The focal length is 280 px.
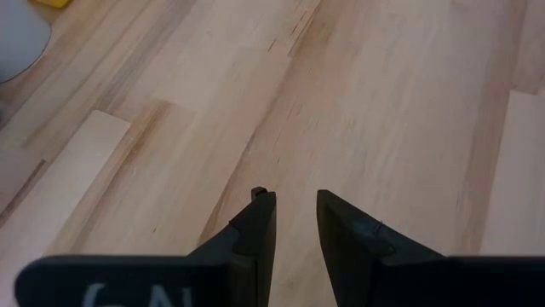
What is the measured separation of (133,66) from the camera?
0.232 metres

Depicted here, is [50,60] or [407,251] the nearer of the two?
[407,251]

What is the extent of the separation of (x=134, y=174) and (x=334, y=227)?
157mm

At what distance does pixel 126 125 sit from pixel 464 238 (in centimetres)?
23.2

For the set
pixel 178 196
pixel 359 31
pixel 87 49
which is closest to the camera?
pixel 178 196

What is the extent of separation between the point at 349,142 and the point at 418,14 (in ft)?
0.398

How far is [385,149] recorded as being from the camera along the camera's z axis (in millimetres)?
171

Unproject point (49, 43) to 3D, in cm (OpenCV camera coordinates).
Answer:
(-21.6, -10.9, 26.2)

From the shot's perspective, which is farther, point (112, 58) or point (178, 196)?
point (112, 58)

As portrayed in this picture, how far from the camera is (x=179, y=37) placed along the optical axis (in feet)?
0.781

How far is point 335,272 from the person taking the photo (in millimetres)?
85

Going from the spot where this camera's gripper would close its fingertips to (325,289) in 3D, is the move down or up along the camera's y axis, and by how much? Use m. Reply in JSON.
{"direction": "down", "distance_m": 0.051}

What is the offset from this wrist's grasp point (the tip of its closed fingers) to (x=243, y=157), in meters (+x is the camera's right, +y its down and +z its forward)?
(-0.031, -0.018, 0.074)

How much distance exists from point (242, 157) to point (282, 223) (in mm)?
51

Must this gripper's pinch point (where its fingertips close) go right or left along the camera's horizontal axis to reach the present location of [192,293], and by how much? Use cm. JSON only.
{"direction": "left", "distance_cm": 2.0}

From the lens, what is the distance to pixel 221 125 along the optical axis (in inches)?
7.70

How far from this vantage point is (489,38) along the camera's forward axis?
0.625ft

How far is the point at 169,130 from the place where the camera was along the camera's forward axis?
0.201 m

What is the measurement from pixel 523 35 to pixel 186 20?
10.19 inches

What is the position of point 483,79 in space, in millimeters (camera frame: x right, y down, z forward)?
(137, -50, 179)

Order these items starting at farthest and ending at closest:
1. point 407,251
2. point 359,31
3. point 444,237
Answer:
point 359,31, point 444,237, point 407,251

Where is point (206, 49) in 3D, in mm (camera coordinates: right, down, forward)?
(-56, -89, 227)

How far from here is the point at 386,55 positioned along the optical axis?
198 millimetres

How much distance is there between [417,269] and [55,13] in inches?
14.91

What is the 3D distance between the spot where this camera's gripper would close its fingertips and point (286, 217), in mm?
56

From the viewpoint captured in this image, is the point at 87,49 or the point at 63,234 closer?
the point at 63,234

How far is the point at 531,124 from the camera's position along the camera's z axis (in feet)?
0.535
